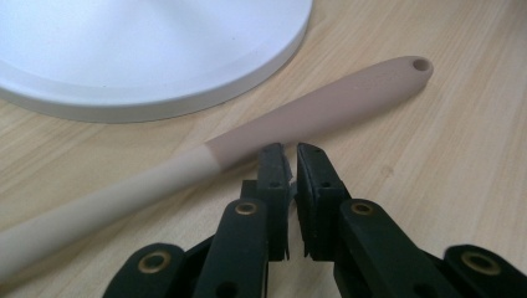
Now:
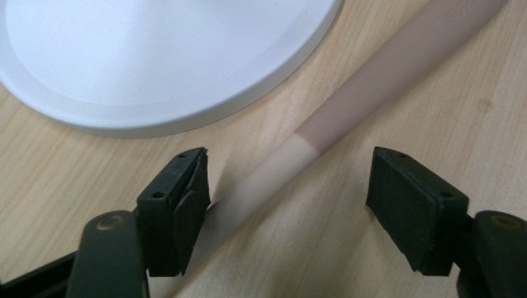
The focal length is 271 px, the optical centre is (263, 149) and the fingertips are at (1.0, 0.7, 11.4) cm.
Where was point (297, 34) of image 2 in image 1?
[242, 66]
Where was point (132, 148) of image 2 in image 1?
[44, 124]
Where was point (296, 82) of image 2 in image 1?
[230, 108]
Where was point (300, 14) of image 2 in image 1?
[250, 51]
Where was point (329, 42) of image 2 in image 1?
[271, 84]
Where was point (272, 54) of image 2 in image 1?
[213, 76]
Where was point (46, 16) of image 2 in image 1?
out of view
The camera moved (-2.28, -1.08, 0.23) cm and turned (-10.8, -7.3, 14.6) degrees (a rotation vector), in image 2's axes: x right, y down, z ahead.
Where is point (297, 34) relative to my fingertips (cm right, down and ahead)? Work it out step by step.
Match in image 1: (242, 66)
Lens distortion: small
Without the rotation = (242, 66) rotated by (10.8, 7.3, -14.6) degrees = (248, 12)
Parallax in x = 248 - 297 = -49 px
Pixels from centre = 248 - 263 = -15 px
Depth = (focal length * move right - pixels from centre * move ahead) / parallax = (271 * (-2.28) - (-15) * 0.23) / (-49) = (-617.88 - (-3.45)) / (-49) = -614.43 / (-49) = 12.5 cm
Right of the camera = (x - centre x) * depth / focal length = (297 - 263) * 12.5 / 271 = 1.6 cm
Down from the camera = (y - centre y) * depth / focal length = (34 - 149) * 12.5 / 271 = -5.3 cm
Offset = (right, down, depth) - fingertips = (1.6, -5.3, 12.5) - (1.0, 0.7, 11.4) = (0.6, -6.0, 1.1) cm
Between the fingers? no
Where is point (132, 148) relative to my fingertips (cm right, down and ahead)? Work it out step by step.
Match in image 1: (44, 124)
Lens distortion: small
Without the rotation = (44, 124) rotated by (10.8, 7.3, -14.6) degrees = (88, 125)
Parallax in x = 88 - 132 = -44 px
Pixels from centre = 88 - 263 = -175 px
Depth = (focal length * move right - pixels from centre * move ahead) / parallax = (271 * (-2.28) - (-175) * 0.23) / (-44) = (-617.88 - (-40.25)) / (-44) = -577.63 / (-44) = 13.1 cm
Right of the camera = (x - centre x) * depth / focal length = (132 - 263) * 13.1 / 271 = -6.3 cm
Down from the camera = (y - centre y) * depth / focal length = (148 - 149) * 13.1 / 271 = 0.0 cm
Offset = (right, down, depth) - fingertips = (-6.3, 0.0, 13.1) - (1.0, 0.7, 11.4) = (-7.3, -0.7, 1.7) cm
Between the fingers? no
